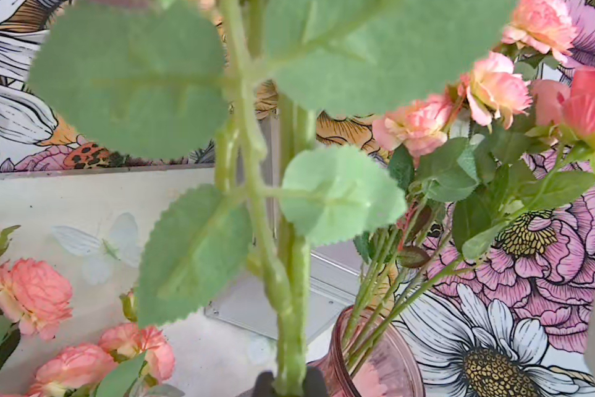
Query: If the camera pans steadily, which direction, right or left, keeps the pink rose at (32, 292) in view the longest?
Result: Left
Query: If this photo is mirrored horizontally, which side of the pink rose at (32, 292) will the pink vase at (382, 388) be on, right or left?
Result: Left
